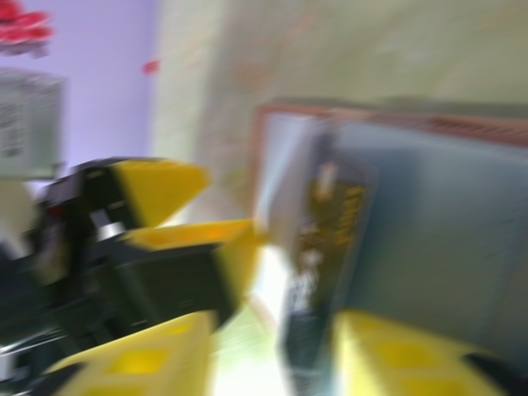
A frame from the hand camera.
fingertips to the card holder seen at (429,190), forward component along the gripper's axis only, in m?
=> 0.006 metres.
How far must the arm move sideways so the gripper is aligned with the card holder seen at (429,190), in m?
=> 0.040 metres to the right.
